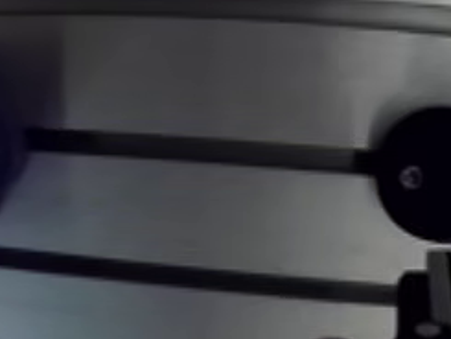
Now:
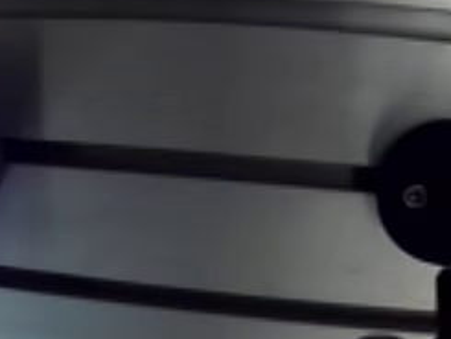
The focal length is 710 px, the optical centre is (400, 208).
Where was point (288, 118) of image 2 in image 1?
[291, 107]
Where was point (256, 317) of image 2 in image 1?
[263, 295]
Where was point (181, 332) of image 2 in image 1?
[192, 310]
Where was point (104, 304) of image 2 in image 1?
[119, 284]
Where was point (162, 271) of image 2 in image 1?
[174, 252]
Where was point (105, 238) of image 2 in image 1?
[121, 221]
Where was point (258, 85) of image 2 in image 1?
[264, 76]
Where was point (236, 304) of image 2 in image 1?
[244, 283]
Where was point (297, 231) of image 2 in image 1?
[300, 212]
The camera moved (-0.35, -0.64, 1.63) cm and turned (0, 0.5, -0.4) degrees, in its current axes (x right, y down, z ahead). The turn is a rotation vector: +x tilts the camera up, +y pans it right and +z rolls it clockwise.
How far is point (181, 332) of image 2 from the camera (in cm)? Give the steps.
Match in image 1: (192, 310)
Lens distortion: too large to triangulate
Depth by eye ~ 24.3 cm
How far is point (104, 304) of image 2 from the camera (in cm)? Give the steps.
Match in image 1: (119, 284)
Lens distortion: too large to triangulate
Depth by eye ~ 23.8 cm
